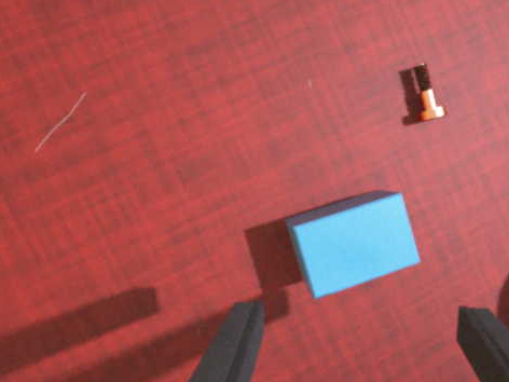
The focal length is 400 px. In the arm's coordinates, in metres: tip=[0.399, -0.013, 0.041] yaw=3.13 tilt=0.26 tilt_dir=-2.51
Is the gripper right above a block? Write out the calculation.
Block: pixel (353, 242)
Going straight down, the gripper lands at: (332, 285)
Error right in the picture ≈ 0.008 m
Error up in the picture ≈ 0.015 m
Picture right, in the arm's axes = (cos(yaw), sin(yaw)) = (cos(3.13), sin(3.13)) = (-1.000, 0.012)
Picture up, in the arm's axes = (-sin(yaw), cos(yaw)) = (-0.012, -1.000)
Move = error right × picture right + error up × picture up = 0.008 × (-1.000, 0.012) + 0.015 × (-0.012, -1.000) = (-0.008, -0.015) m
Target = tip + move = (0.399, -0.013) + (-0.008, -0.015) = (0.391, -0.028) m
Length of the move = √((-0.008)² + (-0.015)²) = 0.017 m
Lined up (within 0.02 m)? 0.017 < 0.02, so yes
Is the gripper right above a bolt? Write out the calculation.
Bolt: pixel (427, 95)
Going straight down, the gripper lands at: (332, 285)
Error right in the picture ≈ 0.042 m
Error up in the picture ≈ 0.070 m
Picture right, in the arm's axes = (cos(yaw), sin(yaw)) = (cos(3.13), sin(3.13)) = (-1.000, 0.012)
Picture up, in the arm's axes = (-sin(yaw), cos(yaw)) = (-0.012, -1.000)
Move = error right × picture right + error up × picture up = 0.042 × (-1.000, 0.012) + 0.070 × (-0.012, -1.000) = (-0.043, -0.069) m
Target = tip + move = (0.399, -0.013) + (-0.043, -0.069) = (0.356, -0.082) m
Length of the move = √((-0.043)² + (-0.069)²) = 0.081 m
Lined up (within 0.02 m)? 0.081 ≥ 0.02, so no
